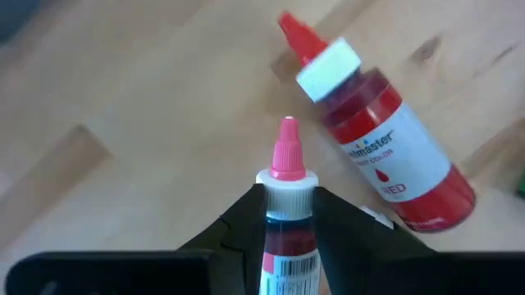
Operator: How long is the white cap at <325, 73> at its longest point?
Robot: 1.0 inches
